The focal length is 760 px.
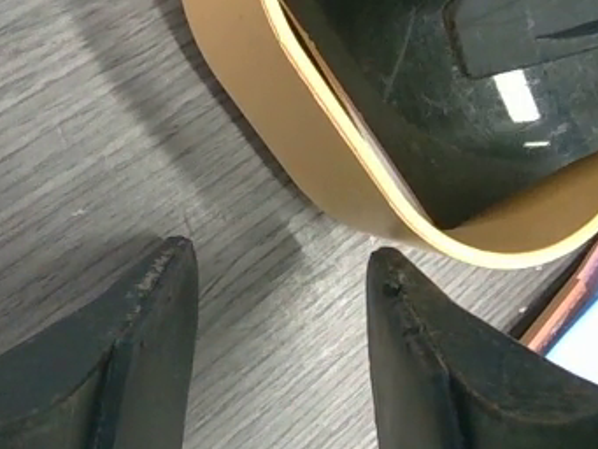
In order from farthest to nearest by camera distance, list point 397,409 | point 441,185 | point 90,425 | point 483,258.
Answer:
point 441,185, point 483,258, point 397,409, point 90,425

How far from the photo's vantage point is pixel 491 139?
5.94 inches

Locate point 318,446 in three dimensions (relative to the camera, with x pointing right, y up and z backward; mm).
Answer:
(4, -49, -172)

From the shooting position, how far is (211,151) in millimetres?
153

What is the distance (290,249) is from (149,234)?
0.031 m

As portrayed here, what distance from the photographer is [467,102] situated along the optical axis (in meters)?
0.148

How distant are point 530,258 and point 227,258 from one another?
60 millimetres

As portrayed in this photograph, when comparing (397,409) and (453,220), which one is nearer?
(397,409)

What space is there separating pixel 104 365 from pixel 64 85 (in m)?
0.070

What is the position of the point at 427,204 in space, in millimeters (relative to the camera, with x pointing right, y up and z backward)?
(26, 4, -153)

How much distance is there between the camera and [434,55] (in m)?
0.144

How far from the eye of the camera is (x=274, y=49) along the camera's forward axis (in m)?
0.116

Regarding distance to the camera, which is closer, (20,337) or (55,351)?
(55,351)

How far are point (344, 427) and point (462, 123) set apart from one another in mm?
74

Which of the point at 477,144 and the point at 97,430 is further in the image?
the point at 477,144

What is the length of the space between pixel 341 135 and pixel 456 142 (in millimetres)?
41

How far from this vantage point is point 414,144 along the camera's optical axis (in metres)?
0.151

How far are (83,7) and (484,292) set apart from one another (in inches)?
4.58

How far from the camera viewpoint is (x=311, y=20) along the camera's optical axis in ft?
0.452

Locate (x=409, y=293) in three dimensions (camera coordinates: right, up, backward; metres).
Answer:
(0.016, -0.010, -0.110)

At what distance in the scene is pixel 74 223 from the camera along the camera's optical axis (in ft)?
0.465

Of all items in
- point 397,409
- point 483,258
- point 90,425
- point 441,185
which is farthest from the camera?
point 441,185

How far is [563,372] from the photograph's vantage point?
0.273ft
